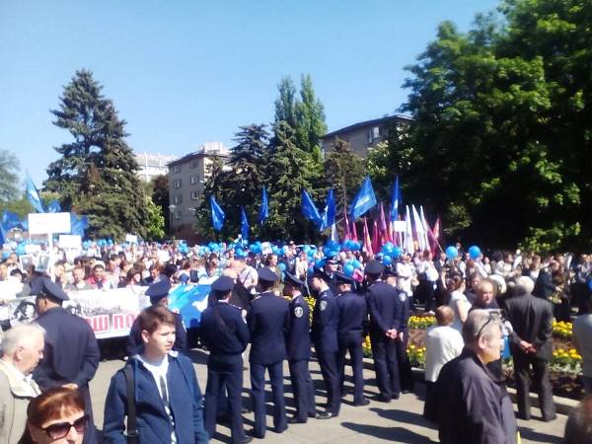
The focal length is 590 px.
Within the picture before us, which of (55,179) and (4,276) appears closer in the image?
(4,276)

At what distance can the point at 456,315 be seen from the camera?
23.0ft

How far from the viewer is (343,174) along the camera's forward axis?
43.2 metres

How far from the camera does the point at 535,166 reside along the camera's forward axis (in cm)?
2392

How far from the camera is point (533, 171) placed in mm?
24562

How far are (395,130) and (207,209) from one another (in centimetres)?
2523

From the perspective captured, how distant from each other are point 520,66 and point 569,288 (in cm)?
1246

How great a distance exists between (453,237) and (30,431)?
29815mm

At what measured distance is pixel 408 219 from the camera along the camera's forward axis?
20.1 meters

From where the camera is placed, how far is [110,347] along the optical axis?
11891 mm

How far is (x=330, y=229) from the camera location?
27516 millimetres

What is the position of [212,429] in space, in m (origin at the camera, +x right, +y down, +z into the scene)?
(-1.00, 2.49, 7.09)

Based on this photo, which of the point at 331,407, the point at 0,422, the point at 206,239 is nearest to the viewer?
the point at 0,422

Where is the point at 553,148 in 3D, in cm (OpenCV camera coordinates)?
(1079, -309, 2486)

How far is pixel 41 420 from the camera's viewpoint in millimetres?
2746

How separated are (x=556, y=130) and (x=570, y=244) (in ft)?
16.0

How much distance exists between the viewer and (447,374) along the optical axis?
387cm

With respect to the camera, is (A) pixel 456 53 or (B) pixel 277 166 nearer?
(A) pixel 456 53

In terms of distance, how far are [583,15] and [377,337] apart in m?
21.9

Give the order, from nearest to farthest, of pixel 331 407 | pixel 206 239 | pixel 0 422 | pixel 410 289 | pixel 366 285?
pixel 0 422 < pixel 331 407 < pixel 366 285 < pixel 410 289 < pixel 206 239

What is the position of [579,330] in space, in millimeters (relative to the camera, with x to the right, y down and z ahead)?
(2833, 1079, 5914)

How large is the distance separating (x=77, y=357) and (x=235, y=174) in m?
44.7

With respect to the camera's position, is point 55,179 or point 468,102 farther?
point 55,179
